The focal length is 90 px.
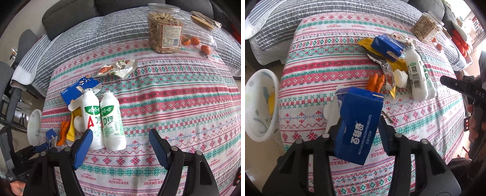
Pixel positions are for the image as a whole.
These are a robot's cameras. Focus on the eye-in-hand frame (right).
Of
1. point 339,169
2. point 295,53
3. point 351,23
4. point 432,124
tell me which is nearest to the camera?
point 339,169

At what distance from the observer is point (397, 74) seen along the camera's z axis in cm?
16.1

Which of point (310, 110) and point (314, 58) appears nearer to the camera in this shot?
point (310, 110)

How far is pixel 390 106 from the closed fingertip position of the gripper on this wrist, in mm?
64

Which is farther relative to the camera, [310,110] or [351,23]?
[351,23]

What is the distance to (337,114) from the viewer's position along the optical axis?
0.394 ft

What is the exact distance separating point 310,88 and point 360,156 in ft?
0.426

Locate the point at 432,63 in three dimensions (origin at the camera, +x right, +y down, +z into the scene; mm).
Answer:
(257, -113, 250)

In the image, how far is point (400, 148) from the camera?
0.060m

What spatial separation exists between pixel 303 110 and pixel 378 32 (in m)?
0.274

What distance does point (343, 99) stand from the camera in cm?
10.9

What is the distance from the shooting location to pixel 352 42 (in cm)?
19.1

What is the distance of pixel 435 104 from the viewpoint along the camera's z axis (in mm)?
199

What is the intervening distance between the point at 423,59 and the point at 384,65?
0.608ft

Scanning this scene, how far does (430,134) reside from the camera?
0.166 metres

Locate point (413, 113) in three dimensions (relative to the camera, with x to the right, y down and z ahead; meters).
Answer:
(0.109, 0.039, 0.172)

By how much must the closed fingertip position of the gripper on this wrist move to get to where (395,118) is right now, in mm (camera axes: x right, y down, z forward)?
(62, 9, 29)

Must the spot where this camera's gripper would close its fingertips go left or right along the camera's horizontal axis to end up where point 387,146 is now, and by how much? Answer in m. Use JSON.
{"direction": "right", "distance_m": 0.023}

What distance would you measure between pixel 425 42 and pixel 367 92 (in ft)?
1.297

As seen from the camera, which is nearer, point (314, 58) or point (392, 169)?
point (392, 169)

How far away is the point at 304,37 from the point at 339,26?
0.098m

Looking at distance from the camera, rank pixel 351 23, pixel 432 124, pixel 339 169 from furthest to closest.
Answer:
1. pixel 351 23
2. pixel 432 124
3. pixel 339 169

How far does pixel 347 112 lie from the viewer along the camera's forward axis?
10.6cm

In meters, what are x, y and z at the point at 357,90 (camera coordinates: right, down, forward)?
(-0.005, -0.005, 0.117)

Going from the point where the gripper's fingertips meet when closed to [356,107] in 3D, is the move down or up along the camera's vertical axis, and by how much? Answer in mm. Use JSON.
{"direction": "up", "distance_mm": 20}

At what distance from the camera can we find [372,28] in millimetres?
227

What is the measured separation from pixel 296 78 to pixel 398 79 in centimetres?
19.1
